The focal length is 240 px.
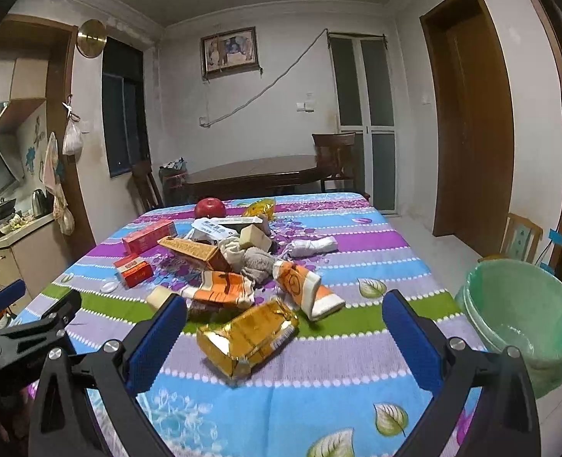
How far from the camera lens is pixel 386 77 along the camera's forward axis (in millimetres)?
1937

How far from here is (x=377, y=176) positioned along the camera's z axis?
235.2 centimetres

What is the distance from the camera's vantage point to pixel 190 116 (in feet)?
7.143

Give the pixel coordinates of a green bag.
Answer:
(522,318)

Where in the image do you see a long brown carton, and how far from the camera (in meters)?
(199,253), 0.331 meters

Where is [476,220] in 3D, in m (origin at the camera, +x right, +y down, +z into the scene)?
(1.590, -0.073, 1.436)

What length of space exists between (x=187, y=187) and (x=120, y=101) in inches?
54.02

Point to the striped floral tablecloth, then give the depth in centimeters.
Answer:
[322,384], 17.2 centimeters

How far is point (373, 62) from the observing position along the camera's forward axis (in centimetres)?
190.0

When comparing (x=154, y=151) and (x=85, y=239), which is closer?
(x=85, y=239)

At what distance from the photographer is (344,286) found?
30.6cm

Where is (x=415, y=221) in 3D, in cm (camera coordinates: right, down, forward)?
(142.0, -7.6, 220.8)

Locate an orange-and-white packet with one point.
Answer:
(222, 288)

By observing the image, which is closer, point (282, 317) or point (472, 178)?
point (282, 317)

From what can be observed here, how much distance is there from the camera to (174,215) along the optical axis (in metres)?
0.720

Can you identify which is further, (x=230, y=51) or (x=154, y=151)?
(x=154, y=151)

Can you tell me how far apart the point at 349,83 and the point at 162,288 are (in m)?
2.485

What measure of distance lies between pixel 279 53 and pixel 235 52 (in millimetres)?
447

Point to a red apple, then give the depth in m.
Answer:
(210,207), 0.546 m

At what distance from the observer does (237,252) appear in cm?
35.8

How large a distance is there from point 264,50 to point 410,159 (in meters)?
1.893

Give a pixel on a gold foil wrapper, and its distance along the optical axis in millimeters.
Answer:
[248,335], 206 millimeters

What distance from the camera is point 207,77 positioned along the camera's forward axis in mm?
2010
